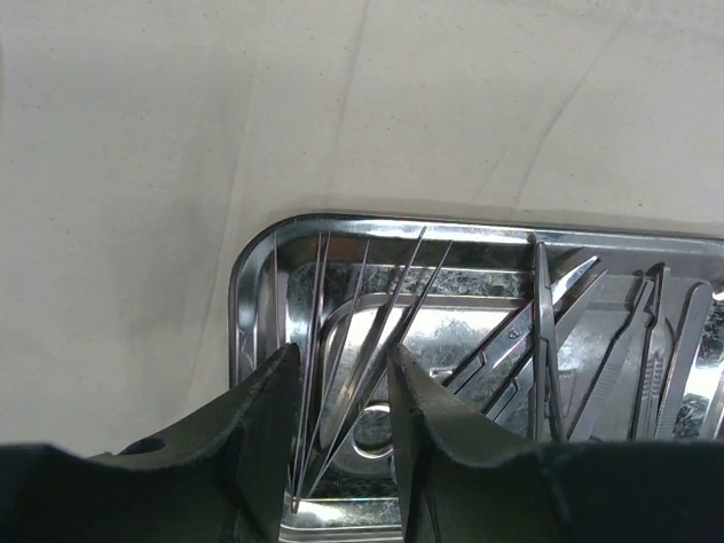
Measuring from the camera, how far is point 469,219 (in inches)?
7.13

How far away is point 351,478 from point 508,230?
0.134 meters

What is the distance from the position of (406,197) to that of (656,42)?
0.114m

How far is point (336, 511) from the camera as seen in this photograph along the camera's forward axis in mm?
213

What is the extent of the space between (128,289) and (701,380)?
26.6cm

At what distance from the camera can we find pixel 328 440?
0.661 feet

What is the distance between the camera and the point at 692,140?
0.597 ft

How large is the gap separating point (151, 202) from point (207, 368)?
7.1 centimetres

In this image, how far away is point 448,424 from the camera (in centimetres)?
8.1

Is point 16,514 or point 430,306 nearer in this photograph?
point 16,514

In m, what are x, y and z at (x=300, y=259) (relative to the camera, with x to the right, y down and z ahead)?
(-0.024, -0.005, 0.176)

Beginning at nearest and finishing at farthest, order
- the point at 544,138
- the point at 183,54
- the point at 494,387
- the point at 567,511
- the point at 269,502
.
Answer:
the point at 567,511 → the point at 269,502 → the point at 183,54 → the point at 544,138 → the point at 494,387

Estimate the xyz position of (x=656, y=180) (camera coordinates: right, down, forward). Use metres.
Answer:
(0.125, -0.038, 0.185)

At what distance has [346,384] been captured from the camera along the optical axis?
195 millimetres

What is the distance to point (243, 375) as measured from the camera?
186mm

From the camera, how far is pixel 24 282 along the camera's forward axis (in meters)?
0.171

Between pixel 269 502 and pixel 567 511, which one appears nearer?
pixel 567 511

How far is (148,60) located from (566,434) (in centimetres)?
23.9

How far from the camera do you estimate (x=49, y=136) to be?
0.158 metres

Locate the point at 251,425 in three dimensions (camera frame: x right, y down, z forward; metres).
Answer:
(-0.020, 0.028, 0.082)

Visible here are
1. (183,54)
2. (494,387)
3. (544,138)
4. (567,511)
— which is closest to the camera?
(567,511)

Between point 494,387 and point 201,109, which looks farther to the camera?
point 494,387

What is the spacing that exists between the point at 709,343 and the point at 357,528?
0.632 feet
